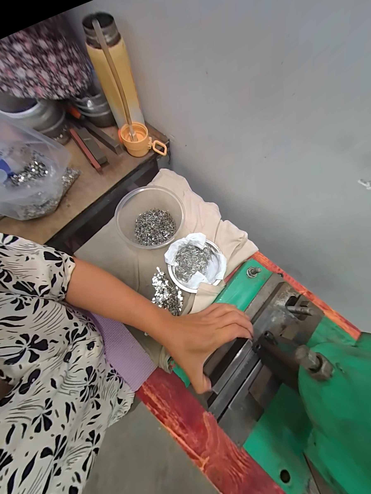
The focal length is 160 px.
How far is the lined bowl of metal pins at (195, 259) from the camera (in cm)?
36.8
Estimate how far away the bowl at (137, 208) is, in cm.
37.0
